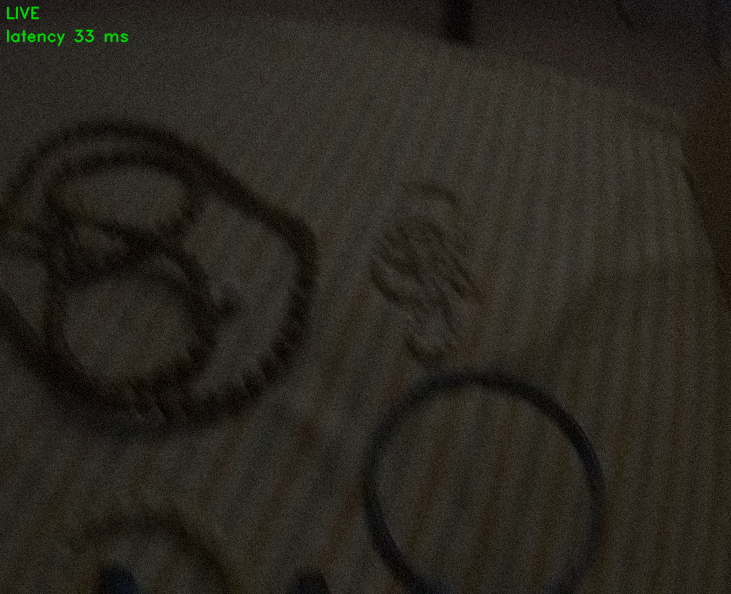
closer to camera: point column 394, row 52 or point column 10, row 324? Point column 10, row 324 is in front.
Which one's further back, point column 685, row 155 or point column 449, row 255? I'd go with point column 685, row 155.
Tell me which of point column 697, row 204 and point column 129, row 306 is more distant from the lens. Point column 697, row 204.
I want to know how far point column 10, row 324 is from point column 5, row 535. About 0.071 metres, straight-line.
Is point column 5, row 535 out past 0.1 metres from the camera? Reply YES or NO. YES
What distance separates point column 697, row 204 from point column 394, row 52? About 0.152 metres apart.
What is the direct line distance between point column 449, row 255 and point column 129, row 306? Around 0.104 metres, point to point.
